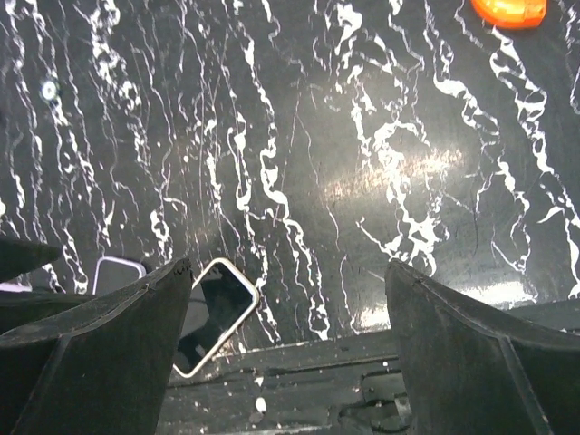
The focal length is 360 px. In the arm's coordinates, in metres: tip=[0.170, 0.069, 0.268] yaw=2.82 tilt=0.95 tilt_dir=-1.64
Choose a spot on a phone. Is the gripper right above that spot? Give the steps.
Phone: at (224, 298)
Where the gripper would land: (364, 250)
Offset right in the picture ≈ -0.166 m
Offset up in the picture ≈ -0.061 m
Picture right, in the arm's axes = (cos(yaw), sin(yaw)) = (cos(2.82), sin(2.82)) = (-0.949, 0.316)
Picture up, in the arm's axes = (-sin(yaw), cos(yaw)) = (-0.316, -0.949)
Move = offset right × picture right + offset up × picture up = -0.166 × (-0.949, 0.316) + (-0.061) × (-0.316, -0.949) = (0.177, 0.005) m
New position = tip + move = (0.170, 0.069) + (0.177, 0.005) = (0.347, 0.074) m
Distance to move = √(0.177² + 0.005²) = 0.177 m
Lined up (within 0.02 m)? 0.177 ≥ 0.02, so no
